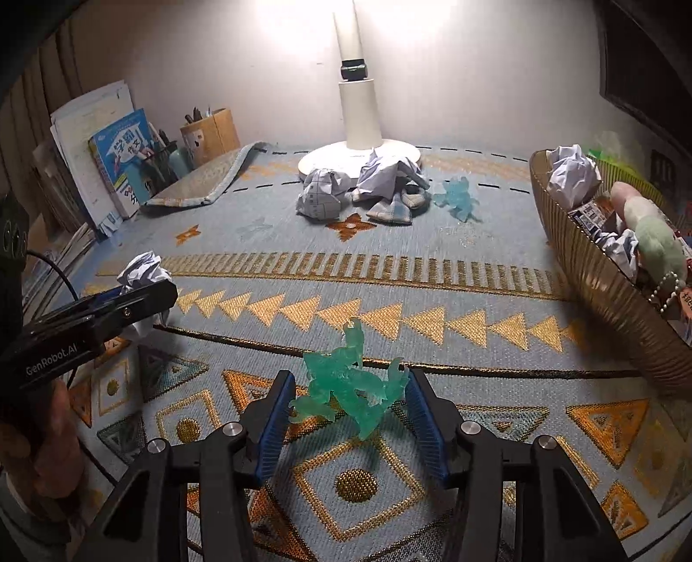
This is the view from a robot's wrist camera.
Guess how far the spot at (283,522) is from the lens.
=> 8.3 centimetres.
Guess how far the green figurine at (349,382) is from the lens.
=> 10.3 centimetres.
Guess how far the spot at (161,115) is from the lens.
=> 39.1 centimetres.
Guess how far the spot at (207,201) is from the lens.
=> 33.4 centimetres.
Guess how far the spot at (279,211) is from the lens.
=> 27.6 centimetres.
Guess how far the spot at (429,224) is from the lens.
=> 22.3 centimetres.
